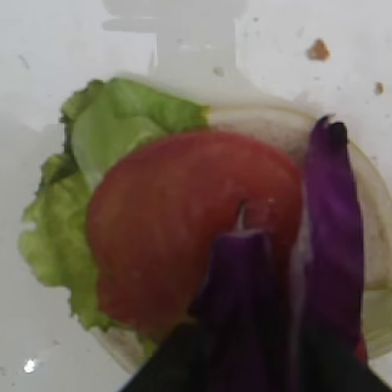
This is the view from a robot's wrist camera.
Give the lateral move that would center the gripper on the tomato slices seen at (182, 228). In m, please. It's 0.016 metres left.
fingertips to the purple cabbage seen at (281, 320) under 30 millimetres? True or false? True
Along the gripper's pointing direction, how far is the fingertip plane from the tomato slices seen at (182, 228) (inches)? 0.9 inches.
